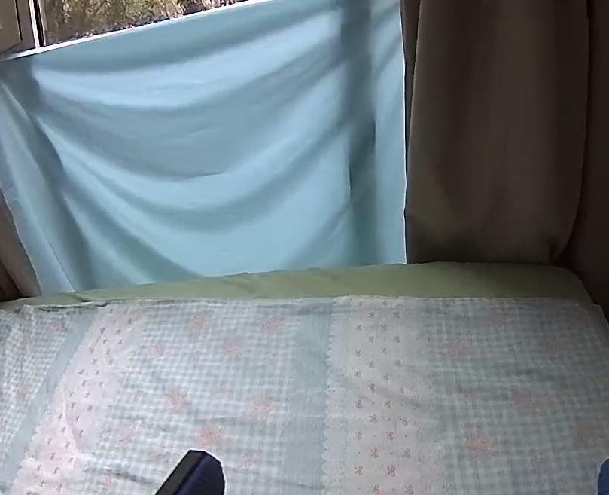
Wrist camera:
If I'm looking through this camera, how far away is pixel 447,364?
That's 73.9cm.
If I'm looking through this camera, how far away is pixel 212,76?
That's 106.8cm.
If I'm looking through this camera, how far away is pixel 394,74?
That's 101.5cm.
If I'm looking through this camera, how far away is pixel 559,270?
That's 91.7cm.
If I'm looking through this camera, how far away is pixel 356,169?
That's 115.4cm.
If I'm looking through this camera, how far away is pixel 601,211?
That's 82.9cm.
